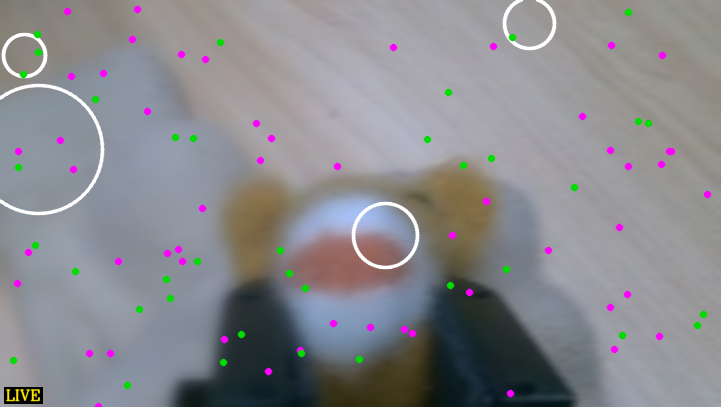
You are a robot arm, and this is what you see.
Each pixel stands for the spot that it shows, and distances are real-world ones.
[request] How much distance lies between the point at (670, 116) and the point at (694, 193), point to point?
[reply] 0.034 meters
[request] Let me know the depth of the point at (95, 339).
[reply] 0.245 meters
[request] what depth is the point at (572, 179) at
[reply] 0.287 meters
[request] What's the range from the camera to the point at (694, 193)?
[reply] 0.285 meters
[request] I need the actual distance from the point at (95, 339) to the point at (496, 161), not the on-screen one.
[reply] 0.158 meters
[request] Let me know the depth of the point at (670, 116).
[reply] 0.303 meters
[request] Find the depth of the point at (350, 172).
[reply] 0.285 meters
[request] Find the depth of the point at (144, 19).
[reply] 0.324 meters
